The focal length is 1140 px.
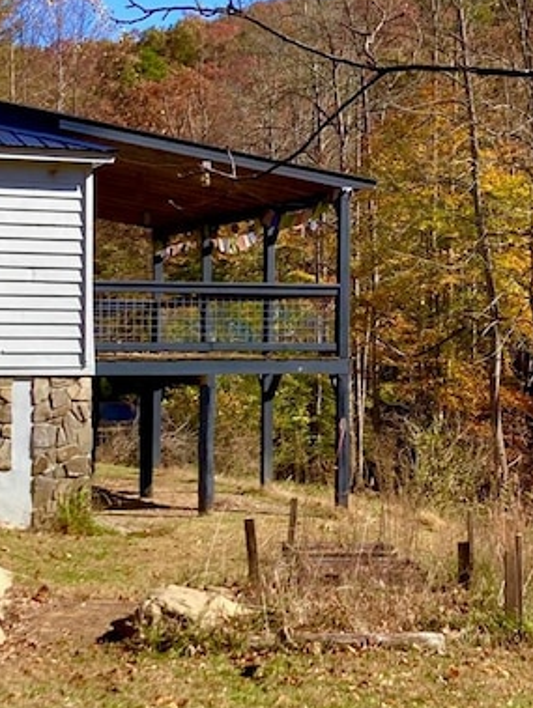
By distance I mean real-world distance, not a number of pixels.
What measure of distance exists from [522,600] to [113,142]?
7235 millimetres

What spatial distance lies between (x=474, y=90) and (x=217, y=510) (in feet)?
30.1

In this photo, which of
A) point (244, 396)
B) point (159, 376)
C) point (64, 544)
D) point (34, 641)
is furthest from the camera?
point (244, 396)

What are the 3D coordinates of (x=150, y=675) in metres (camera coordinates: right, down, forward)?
(-0.72, 2.01, 7.24)

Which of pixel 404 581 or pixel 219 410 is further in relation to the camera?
pixel 219 410

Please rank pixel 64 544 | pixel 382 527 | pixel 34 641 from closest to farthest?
pixel 34 641 → pixel 382 527 → pixel 64 544

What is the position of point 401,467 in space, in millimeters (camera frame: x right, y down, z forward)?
(1928, 1630, 16146)

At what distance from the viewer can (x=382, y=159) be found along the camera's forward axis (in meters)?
22.3

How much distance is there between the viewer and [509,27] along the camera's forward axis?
747 inches

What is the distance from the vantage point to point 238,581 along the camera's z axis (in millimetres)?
9016

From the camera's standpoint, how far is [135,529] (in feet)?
43.7

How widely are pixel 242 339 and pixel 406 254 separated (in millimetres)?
5821

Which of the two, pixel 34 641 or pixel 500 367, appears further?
pixel 500 367

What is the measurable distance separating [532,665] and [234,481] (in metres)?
12.0

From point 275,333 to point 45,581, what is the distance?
25.4ft

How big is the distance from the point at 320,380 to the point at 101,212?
248 inches

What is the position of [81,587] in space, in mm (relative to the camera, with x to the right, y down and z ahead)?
(-1570, 2002, 9967)

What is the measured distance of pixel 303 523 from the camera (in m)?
12.9

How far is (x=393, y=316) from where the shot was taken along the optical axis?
72.6 feet

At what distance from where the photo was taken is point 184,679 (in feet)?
23.6

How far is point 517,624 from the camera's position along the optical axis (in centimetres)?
831

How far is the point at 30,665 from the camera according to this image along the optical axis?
7433mm

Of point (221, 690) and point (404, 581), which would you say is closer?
point (221, 690)
